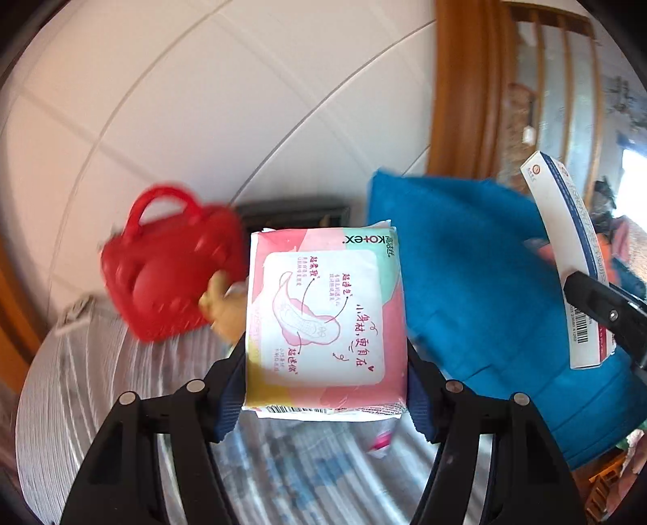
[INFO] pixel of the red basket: <170, 263>
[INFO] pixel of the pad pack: <323, 318>
